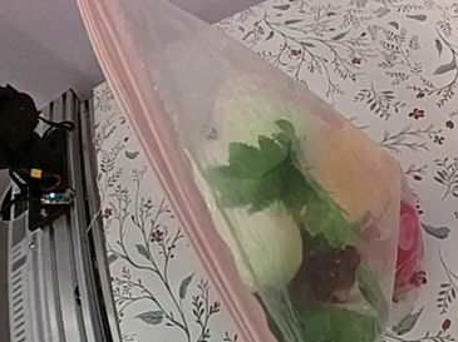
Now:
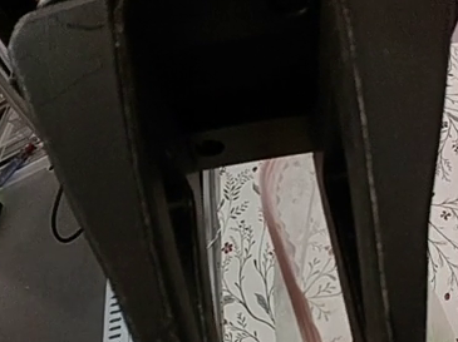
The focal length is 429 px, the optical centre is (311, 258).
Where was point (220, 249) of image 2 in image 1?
[101, 217]
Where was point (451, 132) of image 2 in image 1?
[305, 56]
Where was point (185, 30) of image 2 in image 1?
moved
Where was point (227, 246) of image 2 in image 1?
[107, 211]
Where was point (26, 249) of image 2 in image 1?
out of view
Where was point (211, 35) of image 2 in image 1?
moved
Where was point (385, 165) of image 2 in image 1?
moved
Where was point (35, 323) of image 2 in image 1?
out of view
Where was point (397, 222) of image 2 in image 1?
moved
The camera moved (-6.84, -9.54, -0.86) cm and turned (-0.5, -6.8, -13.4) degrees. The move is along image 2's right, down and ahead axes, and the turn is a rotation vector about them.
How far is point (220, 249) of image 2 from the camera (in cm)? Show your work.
Match in image 1: (101, 217)
Lens distortion: too large to triangulate
Depth: about 50.8 cm
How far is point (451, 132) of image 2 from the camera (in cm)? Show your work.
Match in image 1: (305, 56)
Lens distortion: too large to triangulate
Depth: about 53.3 cm
